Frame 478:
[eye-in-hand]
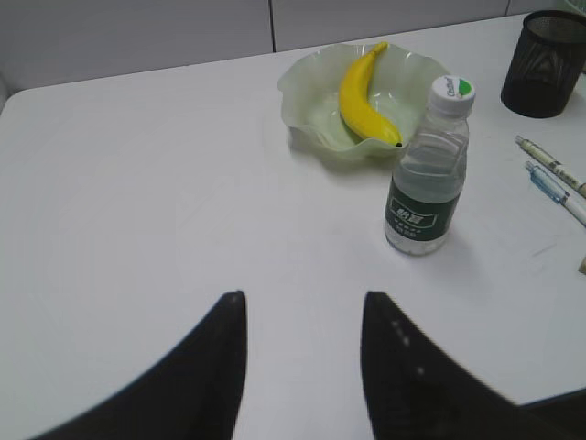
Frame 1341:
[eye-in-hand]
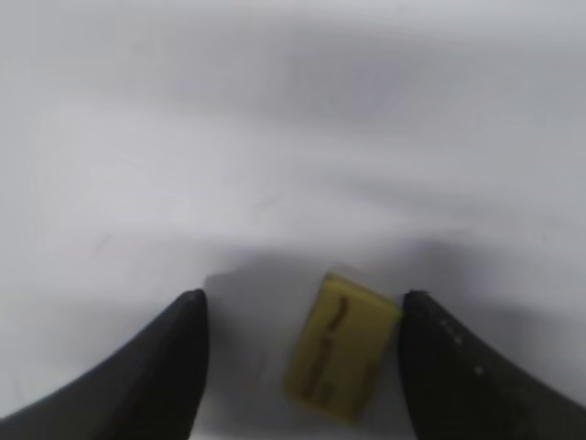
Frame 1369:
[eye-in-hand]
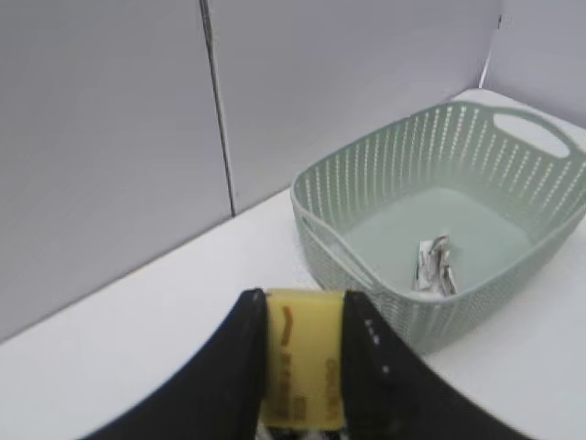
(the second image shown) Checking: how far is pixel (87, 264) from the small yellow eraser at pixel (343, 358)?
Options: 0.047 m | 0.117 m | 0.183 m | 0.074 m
0.074 m
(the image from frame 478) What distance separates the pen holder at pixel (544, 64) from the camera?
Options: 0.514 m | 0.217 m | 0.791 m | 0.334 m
0.514 m
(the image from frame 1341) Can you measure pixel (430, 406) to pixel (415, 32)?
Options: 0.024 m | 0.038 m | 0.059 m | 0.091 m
0.091 m
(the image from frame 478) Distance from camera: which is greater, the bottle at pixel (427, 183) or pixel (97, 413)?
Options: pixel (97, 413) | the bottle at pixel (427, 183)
the bottle at pixel (427, 183)
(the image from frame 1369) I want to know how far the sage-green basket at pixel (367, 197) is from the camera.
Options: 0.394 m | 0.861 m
0.394 m
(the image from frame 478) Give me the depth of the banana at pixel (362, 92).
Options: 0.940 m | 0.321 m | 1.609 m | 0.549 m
0.549 m
